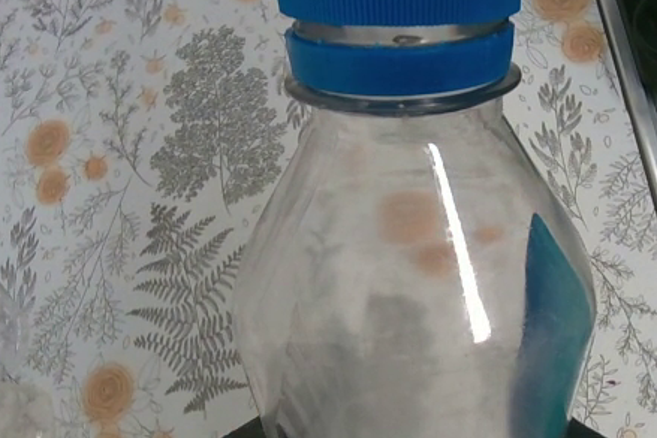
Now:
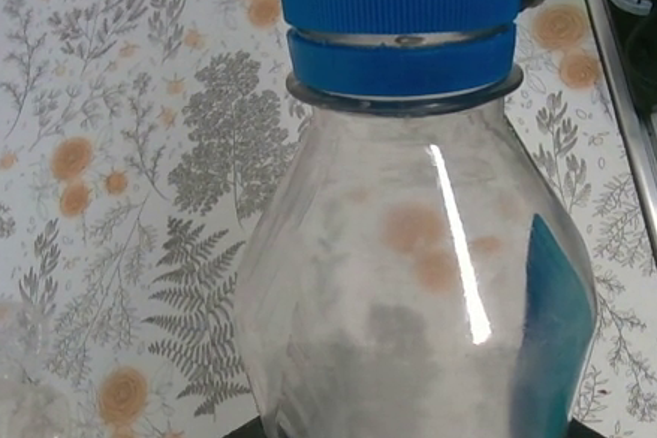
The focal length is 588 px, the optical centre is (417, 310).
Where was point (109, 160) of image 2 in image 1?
[88, 144]
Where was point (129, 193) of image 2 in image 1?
[109, 179]
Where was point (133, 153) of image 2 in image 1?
[113, 136]
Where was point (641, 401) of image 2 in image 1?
[652, 392]
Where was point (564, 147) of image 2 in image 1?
[568, 125]
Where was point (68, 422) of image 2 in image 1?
[51, 421]
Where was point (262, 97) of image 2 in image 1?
[248, 76]
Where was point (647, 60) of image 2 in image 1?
[655, 31]
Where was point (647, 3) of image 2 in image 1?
out of view
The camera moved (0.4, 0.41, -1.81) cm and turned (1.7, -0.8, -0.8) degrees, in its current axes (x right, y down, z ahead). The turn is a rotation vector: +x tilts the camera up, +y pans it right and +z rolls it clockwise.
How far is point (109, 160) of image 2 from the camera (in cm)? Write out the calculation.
Same point in image 1: (88, 144)
Lens distortion: small
Without the rotation = (88, 144) rotated by (-1.7, 0.8, 0.8) degrees = (103, 159)
Shift in x = 103 − 109 = -6 px, too small to triangulate
Estimated depth ≈ 47.6 cm
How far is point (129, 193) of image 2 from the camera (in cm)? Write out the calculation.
Same point in image 1: (109, 179)
Lens distortion: small
Without the rotation = (109, 179) rotated by (-1.7, 0.8, 0.8) degrees = (123, 194)
Shift in x = 123 − 129 = -6 px, too small to triangulate
Estimated depth ≈ 46.2 cm
